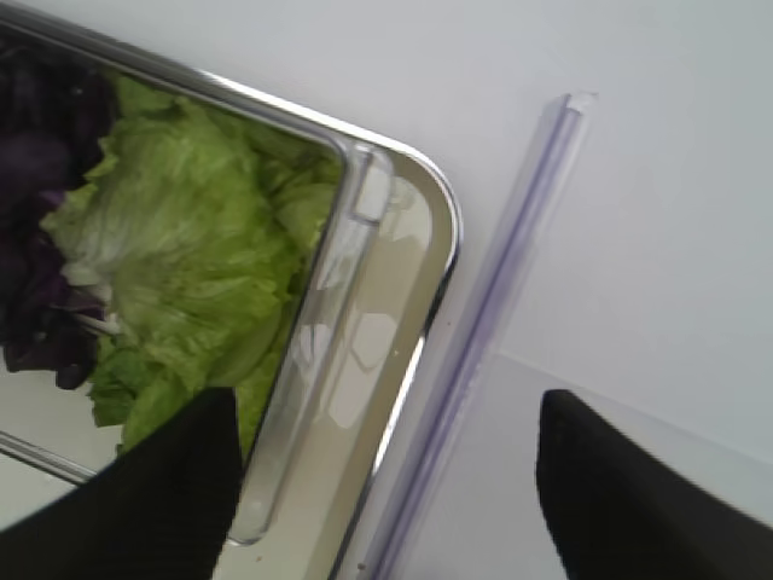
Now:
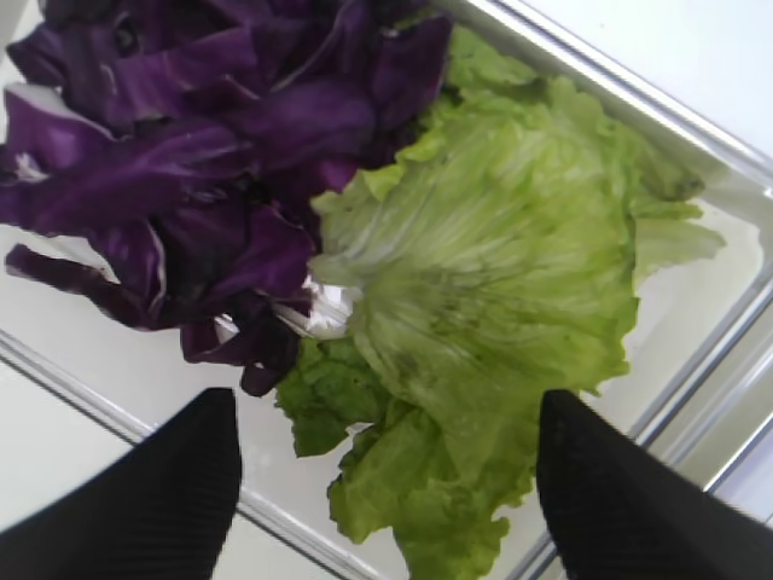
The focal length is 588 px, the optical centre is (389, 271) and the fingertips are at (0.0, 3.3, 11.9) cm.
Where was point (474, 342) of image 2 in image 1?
[187, 304]
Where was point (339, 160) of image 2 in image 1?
[50, 188]
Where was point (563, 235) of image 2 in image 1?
[229, 209]
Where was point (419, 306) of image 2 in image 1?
[147, 286]
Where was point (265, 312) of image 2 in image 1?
[60, 321]
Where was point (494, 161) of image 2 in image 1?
[163, 166]
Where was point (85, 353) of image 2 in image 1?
out of view
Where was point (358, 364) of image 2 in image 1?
[135, 346]
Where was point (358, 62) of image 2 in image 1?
[48, 116]
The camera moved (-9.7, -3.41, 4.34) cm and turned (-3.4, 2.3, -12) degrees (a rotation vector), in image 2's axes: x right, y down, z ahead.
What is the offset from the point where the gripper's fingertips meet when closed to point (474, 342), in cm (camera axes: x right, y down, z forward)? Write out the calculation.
In image 1: (187, 304)
Lens distortion: small
With the camera's turn undone = (187, 304) rotated by (3.4, -2.3, 12) degrees = (161, 224)
Disparity in x = 161 - 474 = -313 px
Pixels from centre = 161 - 389 = -228 px
Depth = (focal length · move right - pixels from centre · move ahead) / disparity = (588 · (-9.7) - (-228) · 4.34) / (-313) = (-5703.6 - (-989.52)) / (-313) = -4714.08 / (-313) = 15.1 cm
Right of the camera = (x - centre x) · depth / focal length = (474 - 389) · 15.1 / 588 = 2.2 cm
Down from the camera = (y - centre y) · depth / focal length = (342 - 271) · 15.1 / 588 = 1.8 cm
From the fingertips = (right, down, depth) - fingertips = (2.2, 1.8, 15.1) - (0.0, 3.3, 11.9) = (2.2, -1.5, 3.2) cm
Would the fingertips close on that exact spot? no
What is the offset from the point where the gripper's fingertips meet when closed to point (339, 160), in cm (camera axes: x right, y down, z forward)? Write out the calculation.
In image 1: (50, 188)
Lens distortion: small
With the camera's turn undone = (50, 188) rotated by (3.4, -2.3, 12) degrees = (42, 76)
Disparity in x = 42 - 339 = -297 px
Pixels from centre = 42 - 389 = -347 px
Depth = (focal length · move right - pixels from centre · move ahead) / disparity = (588 · (-9.7) - (-347) · 4.34) / (-297) = (-5703.6 - (-1505.98)) / (-297) = -4197.62 / (-297) = 14.1 cm
Right of the camera = (x - centre x) · depth / focal length = (339 - 389) · 14.1 / 588 = -1.2 cm
Down from the camera = (y - centre y) · depth / focal length = (160 - 271) · 14.1 / 588 = -2.7 cm
From the fingertips = (right, down, depth) - fingertips = (-1.2, -2.7, 14.1) - (0.0, 3.3, 11.9) = (-1.2, -6.0, 2.2) cm
Would the fingertips close on that exact spot? no
